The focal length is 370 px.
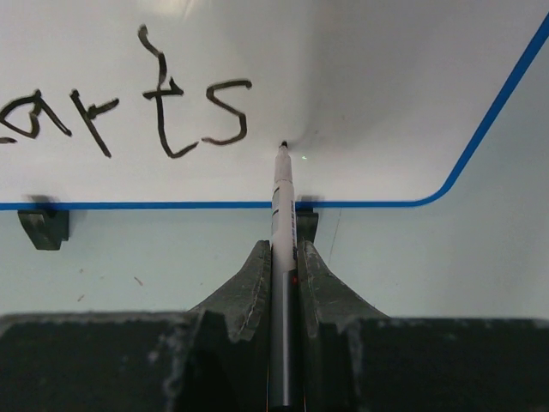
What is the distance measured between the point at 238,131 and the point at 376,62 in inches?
2.73

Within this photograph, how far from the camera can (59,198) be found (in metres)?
0.210

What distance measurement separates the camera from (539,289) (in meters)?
0.259

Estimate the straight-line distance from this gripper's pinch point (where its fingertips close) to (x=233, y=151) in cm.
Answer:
6.5

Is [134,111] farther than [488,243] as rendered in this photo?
No

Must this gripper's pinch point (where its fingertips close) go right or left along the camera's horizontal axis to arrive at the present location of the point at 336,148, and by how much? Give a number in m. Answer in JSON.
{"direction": "right", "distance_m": 0.027}

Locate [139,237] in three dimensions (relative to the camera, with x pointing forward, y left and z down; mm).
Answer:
(240, 87, 20)

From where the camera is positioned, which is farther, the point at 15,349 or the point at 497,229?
the point at 497,229

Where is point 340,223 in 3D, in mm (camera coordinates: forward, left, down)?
(248, -45, 12)

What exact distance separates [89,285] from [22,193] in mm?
69

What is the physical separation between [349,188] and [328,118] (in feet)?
0.176

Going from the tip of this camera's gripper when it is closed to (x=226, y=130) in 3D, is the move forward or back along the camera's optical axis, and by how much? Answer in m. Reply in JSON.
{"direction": "forward", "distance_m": 0.029}

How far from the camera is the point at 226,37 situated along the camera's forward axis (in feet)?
0.467

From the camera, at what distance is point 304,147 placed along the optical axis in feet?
0.616

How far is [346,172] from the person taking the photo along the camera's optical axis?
203 mm

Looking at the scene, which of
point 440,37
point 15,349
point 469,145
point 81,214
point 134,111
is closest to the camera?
point 15,349

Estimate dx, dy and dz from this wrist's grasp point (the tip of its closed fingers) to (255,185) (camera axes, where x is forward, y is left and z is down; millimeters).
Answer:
(59, 16, -29)

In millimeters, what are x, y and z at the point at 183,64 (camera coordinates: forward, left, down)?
(151, 37, -57)

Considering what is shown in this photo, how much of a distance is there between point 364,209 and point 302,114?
0.334 ft

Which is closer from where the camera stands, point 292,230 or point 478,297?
point 292,230

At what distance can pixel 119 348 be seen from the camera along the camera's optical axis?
3.3cm

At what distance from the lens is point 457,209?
0.832 feet

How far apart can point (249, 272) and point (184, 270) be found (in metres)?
0.145

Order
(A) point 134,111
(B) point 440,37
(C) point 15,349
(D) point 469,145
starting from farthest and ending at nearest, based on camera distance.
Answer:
(D) point 469,145 → (A) point 134,111 → (B) point 440,37 → (C) point 15,349

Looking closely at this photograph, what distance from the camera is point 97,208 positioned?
21.7 centimetres

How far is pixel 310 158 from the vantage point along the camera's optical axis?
19.4 centimetres

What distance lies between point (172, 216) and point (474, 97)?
0.184 m
